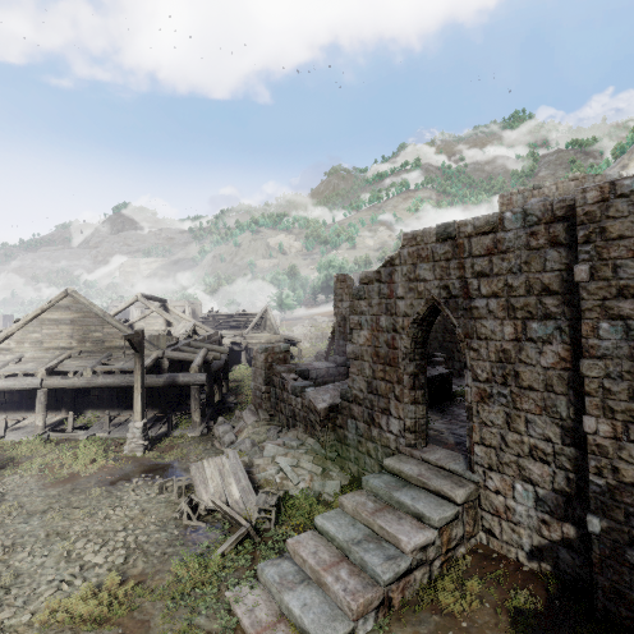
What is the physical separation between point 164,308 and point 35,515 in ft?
79.4

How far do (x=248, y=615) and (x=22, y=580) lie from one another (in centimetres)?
508

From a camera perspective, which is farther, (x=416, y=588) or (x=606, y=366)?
(x=416, y=588)

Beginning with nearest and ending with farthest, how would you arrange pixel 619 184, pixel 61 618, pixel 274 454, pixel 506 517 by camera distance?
1. pixel 619 184
2. pixel 61 618
3. pixel 506 517
4. pixel 274 454

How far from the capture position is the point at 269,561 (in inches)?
366

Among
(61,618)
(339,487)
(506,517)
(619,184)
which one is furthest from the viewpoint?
(339,487)

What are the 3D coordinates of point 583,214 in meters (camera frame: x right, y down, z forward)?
(4.71, -1.83, 7.09)

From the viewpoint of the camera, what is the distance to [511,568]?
8819mm

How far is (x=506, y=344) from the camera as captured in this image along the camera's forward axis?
29.1ft

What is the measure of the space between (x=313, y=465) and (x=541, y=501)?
6.94 metres

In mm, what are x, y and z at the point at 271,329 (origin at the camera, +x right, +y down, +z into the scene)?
(-5224, 1245, 47225)

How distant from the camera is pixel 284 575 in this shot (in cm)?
885

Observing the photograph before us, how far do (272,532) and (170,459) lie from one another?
263 inches

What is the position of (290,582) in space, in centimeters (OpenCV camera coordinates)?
(-52, 524, 866)

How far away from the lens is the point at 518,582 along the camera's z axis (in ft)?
27.7

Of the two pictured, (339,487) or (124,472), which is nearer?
(339,487)

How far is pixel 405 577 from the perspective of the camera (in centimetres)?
840

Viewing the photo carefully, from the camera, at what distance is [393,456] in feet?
37.2

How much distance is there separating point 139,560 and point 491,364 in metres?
9.12

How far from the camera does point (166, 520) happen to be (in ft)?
38.0

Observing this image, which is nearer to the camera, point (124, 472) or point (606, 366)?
point (606, 366)

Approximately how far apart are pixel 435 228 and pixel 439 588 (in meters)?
7.71

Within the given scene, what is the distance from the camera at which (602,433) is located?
712 cm
